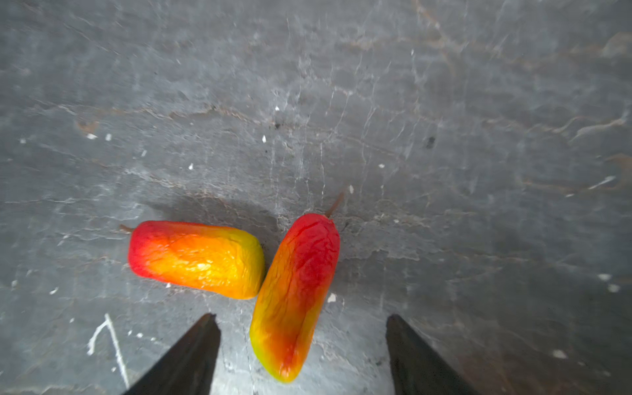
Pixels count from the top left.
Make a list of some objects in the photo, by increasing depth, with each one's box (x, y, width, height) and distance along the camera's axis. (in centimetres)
- red yellow toy mango: [250, 195, 92, 187], 11.5 cm
- red yellow toy mango: [128, 221, 137, 78], 12.2 cm

